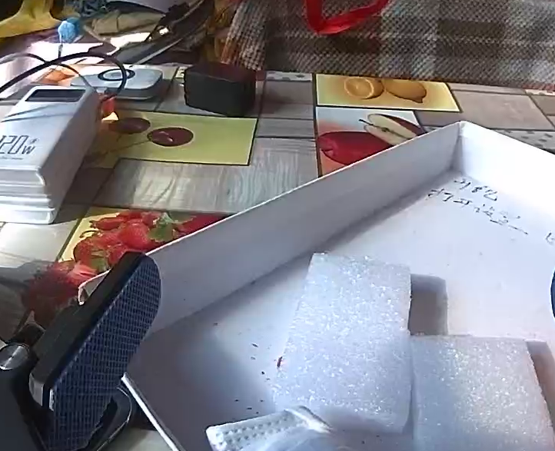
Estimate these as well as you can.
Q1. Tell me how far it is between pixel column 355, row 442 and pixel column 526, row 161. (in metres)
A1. 0.250 m

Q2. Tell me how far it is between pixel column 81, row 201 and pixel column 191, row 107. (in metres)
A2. 0.185 m

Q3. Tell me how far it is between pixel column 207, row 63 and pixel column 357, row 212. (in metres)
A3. 0.264 m

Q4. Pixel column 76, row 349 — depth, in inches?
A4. 3.2 in

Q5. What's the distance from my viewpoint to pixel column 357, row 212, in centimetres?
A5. 28.5 cm

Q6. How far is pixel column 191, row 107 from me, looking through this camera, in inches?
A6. 17.9 in

